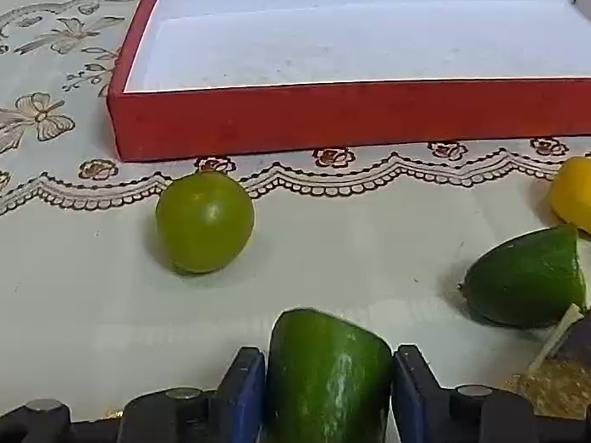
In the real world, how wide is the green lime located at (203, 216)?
1.3 inches
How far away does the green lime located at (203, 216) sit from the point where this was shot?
8.2 inches
